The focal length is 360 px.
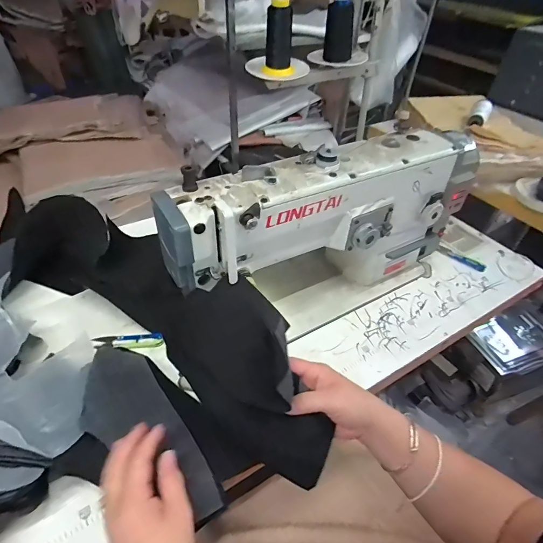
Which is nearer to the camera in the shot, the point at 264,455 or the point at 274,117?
the point at 264,455

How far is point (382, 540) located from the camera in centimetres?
43.2

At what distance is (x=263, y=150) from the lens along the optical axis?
5.373ft

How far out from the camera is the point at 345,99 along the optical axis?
160.0cm

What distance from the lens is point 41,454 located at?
0.35 metres

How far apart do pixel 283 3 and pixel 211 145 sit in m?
1.04

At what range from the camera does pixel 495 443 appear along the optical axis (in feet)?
3.60

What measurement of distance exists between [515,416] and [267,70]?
3.938 ft

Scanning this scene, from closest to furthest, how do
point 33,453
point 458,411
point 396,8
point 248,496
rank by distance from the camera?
point 33,453 < point 248,496 < point 458,411 < point 396,8

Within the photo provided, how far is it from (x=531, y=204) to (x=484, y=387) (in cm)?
67.7

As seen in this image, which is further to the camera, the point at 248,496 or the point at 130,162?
the point at 130,162

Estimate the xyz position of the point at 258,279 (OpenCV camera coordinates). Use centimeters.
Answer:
(-2.3, 1.4, 62.2)

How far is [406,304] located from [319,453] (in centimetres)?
31.6

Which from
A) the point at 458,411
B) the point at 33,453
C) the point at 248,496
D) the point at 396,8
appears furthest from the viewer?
the point at 396,8

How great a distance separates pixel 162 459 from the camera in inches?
13.39

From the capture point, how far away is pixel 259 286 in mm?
613

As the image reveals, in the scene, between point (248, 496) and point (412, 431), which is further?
point (248, 496)

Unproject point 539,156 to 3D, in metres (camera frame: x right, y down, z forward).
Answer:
(0.550, -0.236, 0.730)

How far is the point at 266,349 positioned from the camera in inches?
14.28

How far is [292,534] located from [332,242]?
0.39 meters

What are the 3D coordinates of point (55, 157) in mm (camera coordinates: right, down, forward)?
(-973, -516, 1606)

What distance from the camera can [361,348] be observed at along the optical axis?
1.750 ft

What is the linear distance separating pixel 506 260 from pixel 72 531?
2.563 ft
